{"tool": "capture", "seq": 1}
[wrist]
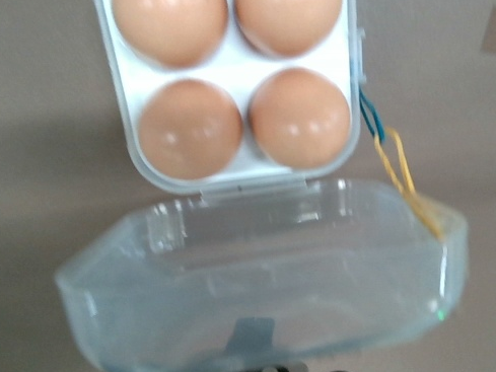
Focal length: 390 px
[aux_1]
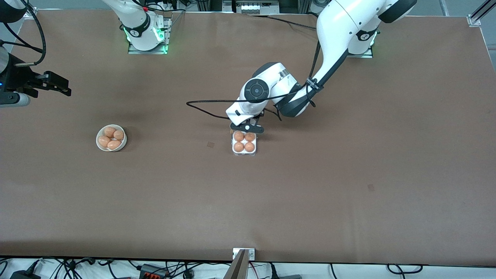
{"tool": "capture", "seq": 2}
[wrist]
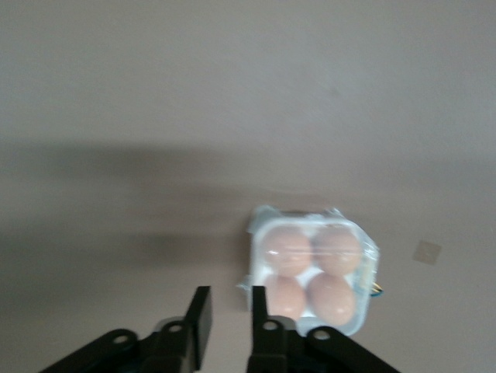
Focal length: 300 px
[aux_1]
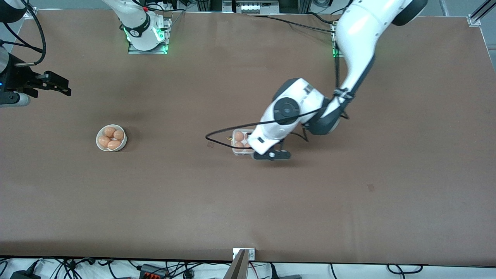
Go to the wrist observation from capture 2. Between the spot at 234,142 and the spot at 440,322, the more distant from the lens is the spot at 440,322.
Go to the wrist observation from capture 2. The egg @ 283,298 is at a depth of 0.25m.
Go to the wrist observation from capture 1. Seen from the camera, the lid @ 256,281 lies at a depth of 0.10m.
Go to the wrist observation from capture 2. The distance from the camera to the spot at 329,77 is 0.27m.
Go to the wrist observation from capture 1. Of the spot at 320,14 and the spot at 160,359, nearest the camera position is the spot at 160,359.
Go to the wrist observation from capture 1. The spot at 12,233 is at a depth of 0.22m.
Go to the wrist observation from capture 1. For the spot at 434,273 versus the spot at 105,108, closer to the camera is the spot at 434,273.
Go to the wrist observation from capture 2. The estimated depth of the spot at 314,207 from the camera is 0.30m.
